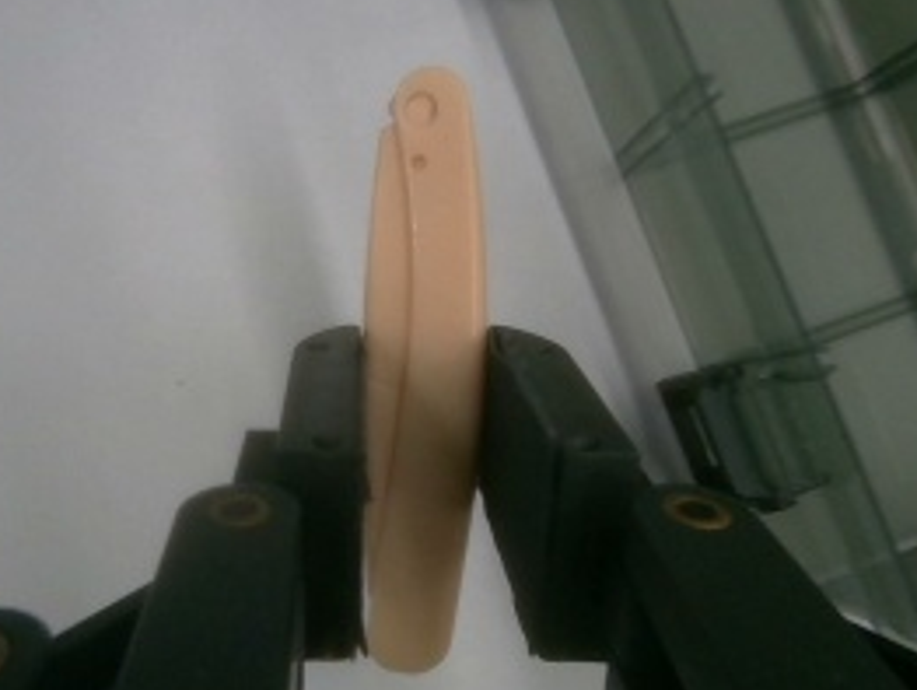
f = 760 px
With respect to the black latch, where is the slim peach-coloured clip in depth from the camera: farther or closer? Closer
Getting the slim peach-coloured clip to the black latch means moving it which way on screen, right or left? Right
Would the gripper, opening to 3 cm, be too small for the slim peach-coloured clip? No
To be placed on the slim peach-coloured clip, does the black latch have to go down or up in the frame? Up
